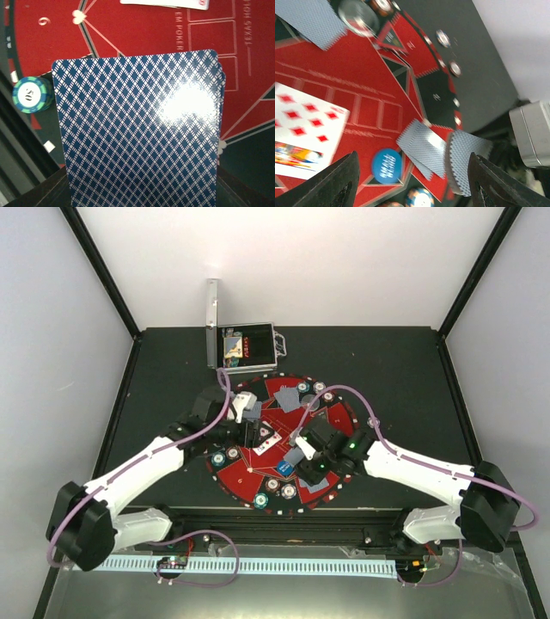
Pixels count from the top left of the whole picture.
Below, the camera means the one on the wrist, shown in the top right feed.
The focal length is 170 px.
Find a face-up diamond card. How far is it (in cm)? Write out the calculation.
Location: (305, 138)
Edge pixels: (285, 175), (313, 96)
Apparent size = √((313 − 285)² + (175 − 96)²) = 84 px
Physical size ≈ 9.1 cm
Depth = focal length × physical size / apparent size = 170 × 9.1 / 84 = 18.4 cm
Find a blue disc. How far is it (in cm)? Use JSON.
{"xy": [386, 166], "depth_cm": 23.9}
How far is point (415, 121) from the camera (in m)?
0.294
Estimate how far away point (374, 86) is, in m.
0.266
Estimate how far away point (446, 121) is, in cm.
34.1
